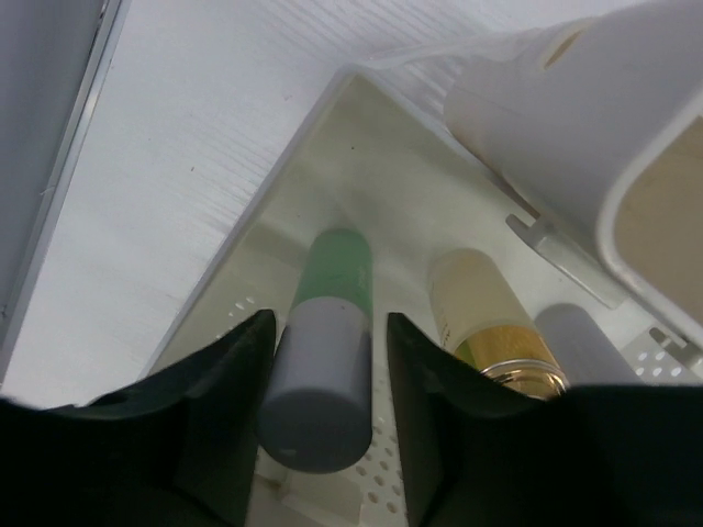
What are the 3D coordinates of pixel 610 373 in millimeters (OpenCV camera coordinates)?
(107, 42, 173)

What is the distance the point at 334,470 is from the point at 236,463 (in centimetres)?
2.5

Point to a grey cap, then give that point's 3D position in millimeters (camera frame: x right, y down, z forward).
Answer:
[320,379], at (-7, 27, 105)

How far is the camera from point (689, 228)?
0.361 feet

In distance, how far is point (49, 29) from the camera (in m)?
0.184

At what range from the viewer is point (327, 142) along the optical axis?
7.38 inches

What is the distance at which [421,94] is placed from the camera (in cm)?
17.9

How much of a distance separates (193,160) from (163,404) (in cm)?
15.5

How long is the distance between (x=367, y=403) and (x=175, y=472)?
0.169ft

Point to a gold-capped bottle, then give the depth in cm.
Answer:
[483, 318], 15.6 cm

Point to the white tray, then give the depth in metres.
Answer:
(269, 181), 0.201 metres

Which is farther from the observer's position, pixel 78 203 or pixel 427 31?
pixel 78 203

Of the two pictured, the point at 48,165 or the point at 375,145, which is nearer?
the point at 375,145

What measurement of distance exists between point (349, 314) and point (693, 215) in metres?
0.097

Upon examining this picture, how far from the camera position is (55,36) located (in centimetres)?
18.8

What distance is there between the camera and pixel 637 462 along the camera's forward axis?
0.030 meters

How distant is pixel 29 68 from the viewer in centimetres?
18.5

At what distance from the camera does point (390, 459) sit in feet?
0.610

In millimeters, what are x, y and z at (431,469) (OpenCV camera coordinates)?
(15, 36, 78)

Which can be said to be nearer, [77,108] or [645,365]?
[77,108]
